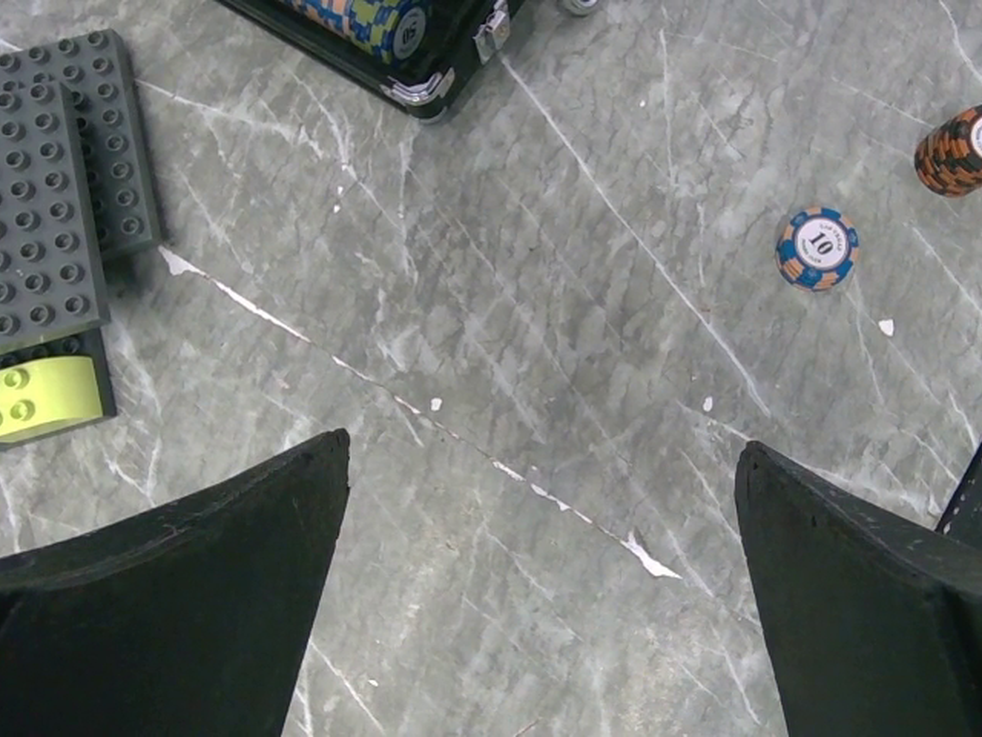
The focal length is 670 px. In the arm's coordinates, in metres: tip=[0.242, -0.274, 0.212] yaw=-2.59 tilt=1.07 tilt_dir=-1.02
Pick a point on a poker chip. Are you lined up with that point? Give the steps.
Poker chip: at (820, 237)
Going straight down, the gripper lands at: (553, 477)
Error right in the picture ~ 0.139 m
Error up in the picture ~ 0.126 m
Picture right, in the arm's axes = (cos(yaw), sin(yaw)) = (cos(-2.59), sin(-2.59)) = (-0.852, -0.524)
Picture up, in the arm's axes = (-sin(yaw), cos(yaw)) = (0.524, -0.852)
Move = error right * picture right + error up * picture up = 0.139 * (-0.852, -0.524) + 0.126 * (0.524, -0.852) = (-0.052, -0.180) m
Target = tip + move = (0.242, -0.274) + (-0.052, -0.180) = (0.190, -0.454) m
Length of the move = sqrt((-0.052)**2 + (-0.180)**2) = 0.187 m
Lined up (within 0.02 m)? 0.187 >= 0.02, so no
